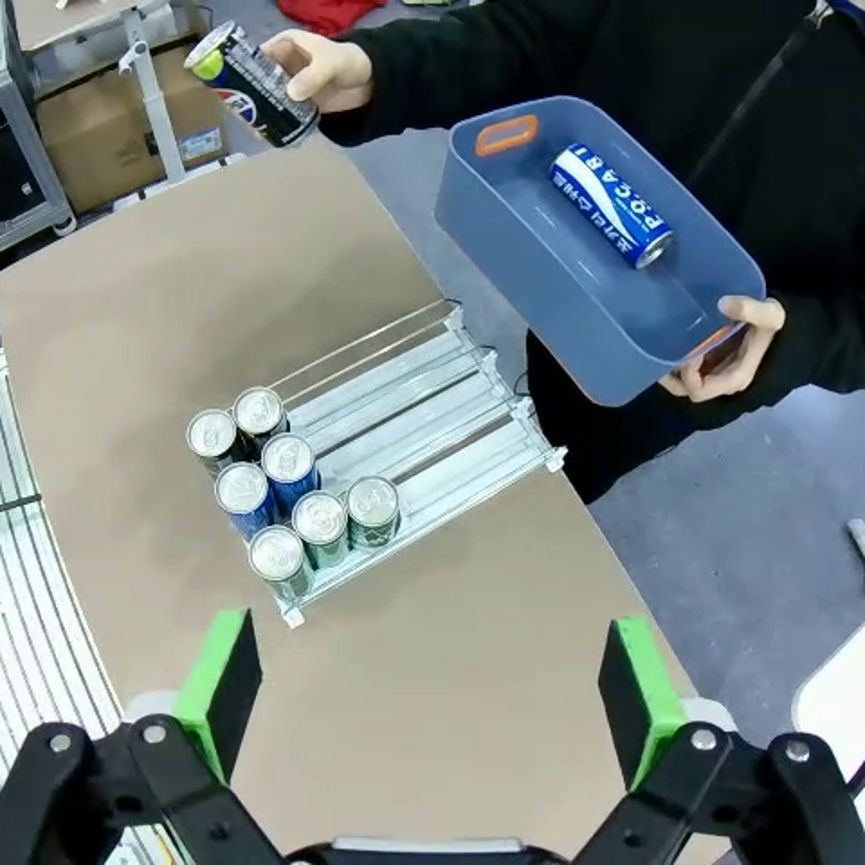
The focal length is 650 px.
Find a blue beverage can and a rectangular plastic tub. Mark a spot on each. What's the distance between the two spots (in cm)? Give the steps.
Blue beverage can: at (289, 460), depth ≈ 61.7 cm
Rectangular plastic tub: at (597, 337), depth ≈ 52.0 cm
Offset in the image plane ≈ 29.2 cm
Depth offset = 61.7 − 52.0 = 9.7 cm
Straight-line distance = √(offset in the image plane² + depth offset²) = √(29.2² + 9.7²) = 30.8 cm
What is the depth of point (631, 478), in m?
1.805
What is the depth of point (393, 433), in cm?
78.2
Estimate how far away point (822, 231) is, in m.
0.528
